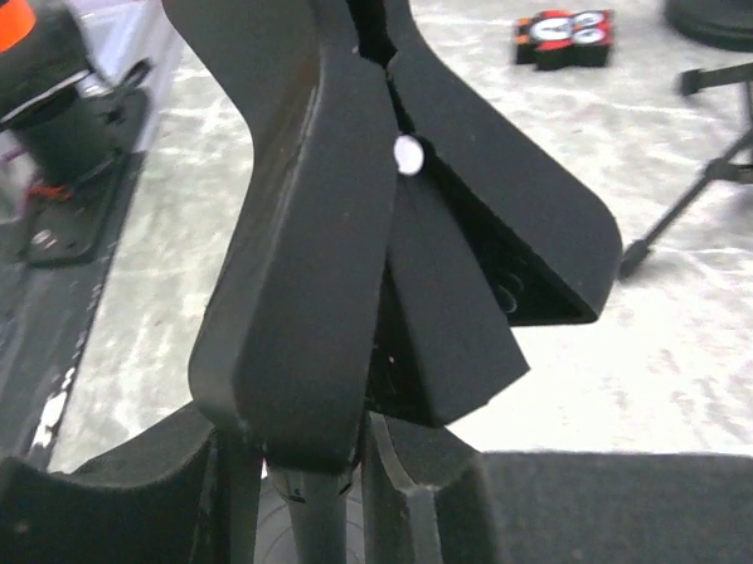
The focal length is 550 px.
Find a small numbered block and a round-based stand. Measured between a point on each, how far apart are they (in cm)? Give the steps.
Small numbered block: pixel (563, 39), depth: about 40.5 cm
Round-based stand: pixel (749, 24), depth: about 37.9 cm
Difference in the image plane: about 12.1 cm
Depth difference = 40.5 - 37.9 = 2.6 cm
Distance = sqrt(difference in the image plane^2 + depth difference^2) = sqrt(12.1^2 + 2.6^2) = 12.4 cm
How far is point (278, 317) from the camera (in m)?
0.071
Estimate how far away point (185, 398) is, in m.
0.306
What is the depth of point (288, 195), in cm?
7.5
